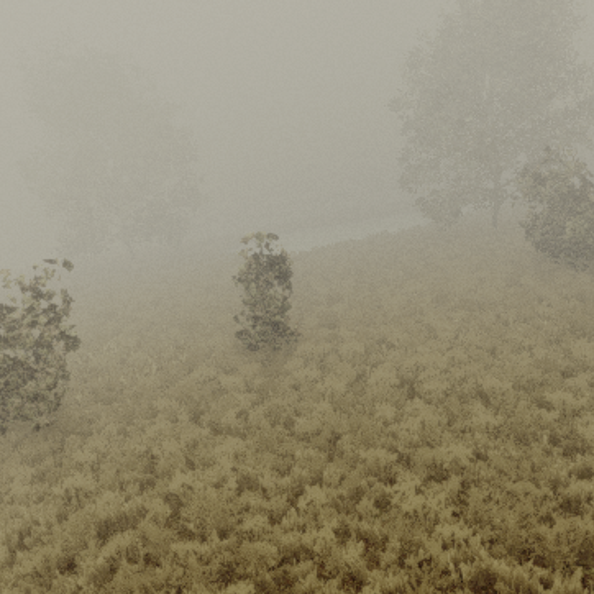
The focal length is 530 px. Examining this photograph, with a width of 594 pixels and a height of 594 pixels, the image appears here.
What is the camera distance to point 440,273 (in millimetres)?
21951

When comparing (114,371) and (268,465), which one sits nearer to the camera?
(268,465)

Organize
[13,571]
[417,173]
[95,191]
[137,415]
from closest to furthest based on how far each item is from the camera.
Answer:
[13,571], [137,415], [417,173], [95,191]

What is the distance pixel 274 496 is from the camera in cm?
830

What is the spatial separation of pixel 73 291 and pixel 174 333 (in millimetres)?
17347

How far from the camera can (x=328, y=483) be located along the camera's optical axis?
324 inches

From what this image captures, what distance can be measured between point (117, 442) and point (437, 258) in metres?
19.8

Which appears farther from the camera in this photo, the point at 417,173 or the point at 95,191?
the point at 95,191

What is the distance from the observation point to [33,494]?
8922 millimetres

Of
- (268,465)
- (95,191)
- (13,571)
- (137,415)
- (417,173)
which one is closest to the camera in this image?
(13,571)

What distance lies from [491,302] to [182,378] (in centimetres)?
1044

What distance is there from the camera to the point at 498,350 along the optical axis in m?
12.8

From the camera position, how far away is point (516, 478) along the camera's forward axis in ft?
24.4

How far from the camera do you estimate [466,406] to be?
9535 mm

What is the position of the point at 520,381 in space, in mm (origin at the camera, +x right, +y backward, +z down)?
(4460, -10562, 1717)

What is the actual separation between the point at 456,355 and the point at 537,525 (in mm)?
6256

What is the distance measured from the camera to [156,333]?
19.1 m

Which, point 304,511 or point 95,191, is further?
point 95,191

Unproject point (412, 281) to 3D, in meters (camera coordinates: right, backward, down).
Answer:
(4.70, -21.74, -0.58)
